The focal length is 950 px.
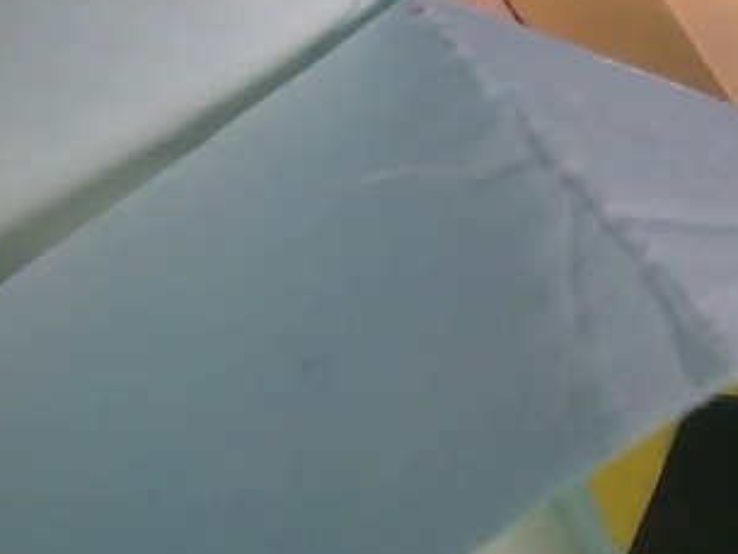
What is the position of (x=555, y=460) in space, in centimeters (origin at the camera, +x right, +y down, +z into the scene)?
(1.1, 1.1, 5.4)

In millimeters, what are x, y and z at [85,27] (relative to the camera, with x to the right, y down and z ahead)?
(-17, -15, 57)

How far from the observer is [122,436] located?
6.0 centimetres

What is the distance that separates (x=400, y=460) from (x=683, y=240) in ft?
0.08

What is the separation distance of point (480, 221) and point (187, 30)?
0.02 metres

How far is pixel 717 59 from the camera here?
0.27 m

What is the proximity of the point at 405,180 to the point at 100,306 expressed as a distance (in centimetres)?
2.3

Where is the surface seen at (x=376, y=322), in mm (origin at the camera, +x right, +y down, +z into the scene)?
(0, 3, 59)

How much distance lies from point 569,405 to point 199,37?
33mm

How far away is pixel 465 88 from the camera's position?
0.06m

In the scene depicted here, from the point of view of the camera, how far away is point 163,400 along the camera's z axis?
6.0 cm

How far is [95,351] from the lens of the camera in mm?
64

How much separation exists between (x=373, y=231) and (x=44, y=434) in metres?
0.03

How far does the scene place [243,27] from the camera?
2.45 inches

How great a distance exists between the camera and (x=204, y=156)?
6.7 cm

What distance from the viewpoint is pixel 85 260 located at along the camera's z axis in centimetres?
6.7

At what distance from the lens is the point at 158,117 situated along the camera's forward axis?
6.5 cm

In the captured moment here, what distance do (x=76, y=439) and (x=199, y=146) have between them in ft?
0.07
